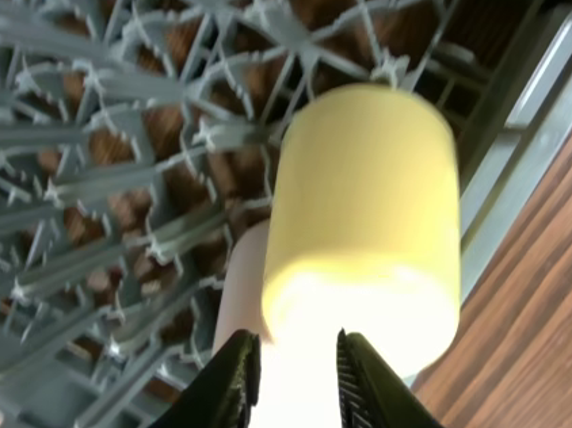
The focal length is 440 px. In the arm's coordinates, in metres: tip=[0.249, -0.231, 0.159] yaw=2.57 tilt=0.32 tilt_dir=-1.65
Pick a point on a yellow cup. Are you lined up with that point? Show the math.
Yellow cup: at (361, 276)
Going straight down, the gripper lands at: (320, 278)
Gap right in the image ≈ 0.012 m
Gap up in the image ≈ 0.002 m
Image right, in the arm's axes = (cos(yaw), sin(yaw)) = (cos(2.57), sin(2.57)) = (-0.841, 0.541)
Image up, in the arm's axes = (-sin(yaw), cos(yaw)) = (-0.541, -0.841)
Move = gap right × image right + gap up × image up = 0.012 × (-0.841, 0.541) + 0.002 × (-0.541, -0.841) = (-0.011, 0.005) m
Goal = tip + move = (0.249, -0.231) + (-0.011, 0.005) = (0.238, -0.226) m
Length of the move = √((-0.011)² + 0.005²) = 0.012 m
Lined up (within 0.02 m)? 0.012 < 0.02, so yes
